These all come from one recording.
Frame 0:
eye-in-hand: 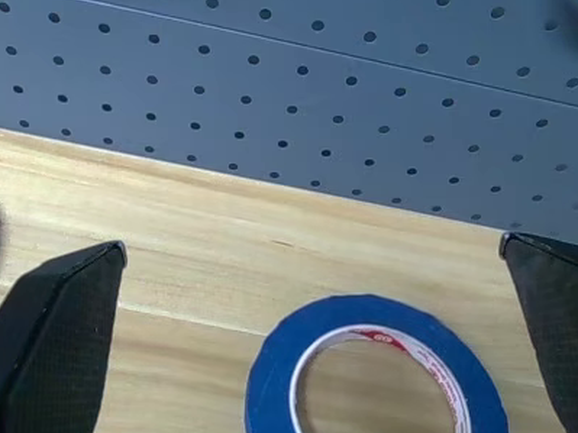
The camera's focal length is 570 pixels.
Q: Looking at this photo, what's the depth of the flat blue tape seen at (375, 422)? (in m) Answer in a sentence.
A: Seen from the camera, the flat blue tape seen at (375, 422) lies at a depth of 0.246 meters.
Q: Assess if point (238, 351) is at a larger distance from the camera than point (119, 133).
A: No
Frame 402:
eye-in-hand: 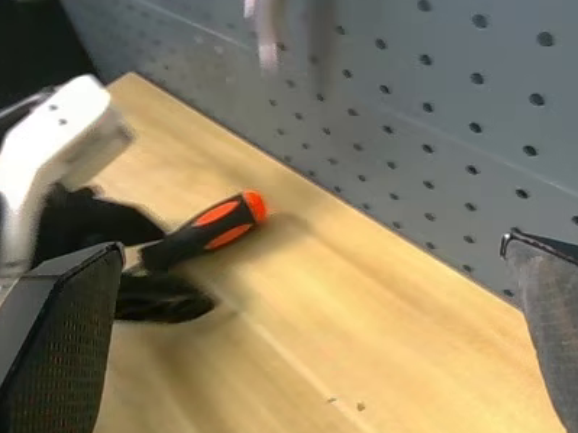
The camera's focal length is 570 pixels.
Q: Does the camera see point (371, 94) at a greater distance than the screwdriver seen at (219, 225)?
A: No
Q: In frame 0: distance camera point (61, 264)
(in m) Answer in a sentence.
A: The estimated depth of point (61, 264) from the camera is 0.084 meters.
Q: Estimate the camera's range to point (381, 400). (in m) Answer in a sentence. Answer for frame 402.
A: From where the picture was taken, point (381, 400) is about 0.287 meters away.
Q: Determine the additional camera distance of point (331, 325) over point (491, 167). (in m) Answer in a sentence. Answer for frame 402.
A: The distance from the camera to point (331, 325) exceeds that to point (491, 167) by 0.062 meters.
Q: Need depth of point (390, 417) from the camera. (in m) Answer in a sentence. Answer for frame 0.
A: The distance from the camera to point (390, 417) comes out to 0.249 meters.
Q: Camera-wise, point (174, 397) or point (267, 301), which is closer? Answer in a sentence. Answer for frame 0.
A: Of point (174, 397) and point (267, 301), the lower depth value goes to point (174, 397).
